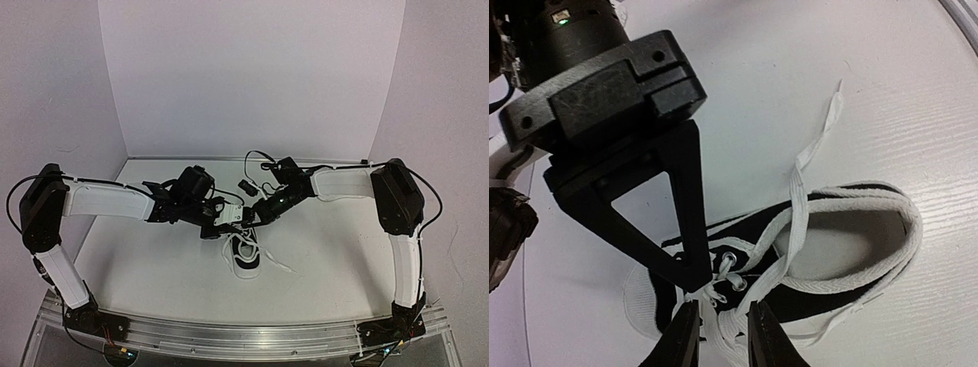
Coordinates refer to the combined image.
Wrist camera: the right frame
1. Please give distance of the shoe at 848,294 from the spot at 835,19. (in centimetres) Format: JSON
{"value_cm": 26.9}
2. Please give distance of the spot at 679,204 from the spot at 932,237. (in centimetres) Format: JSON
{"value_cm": 18.2}
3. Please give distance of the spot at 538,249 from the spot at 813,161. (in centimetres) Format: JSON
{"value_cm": 43.8}
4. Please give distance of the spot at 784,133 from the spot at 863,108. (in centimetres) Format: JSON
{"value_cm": 7.5}
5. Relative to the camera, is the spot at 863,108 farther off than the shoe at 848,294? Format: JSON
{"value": true}
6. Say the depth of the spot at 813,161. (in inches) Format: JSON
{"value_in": 8.1}
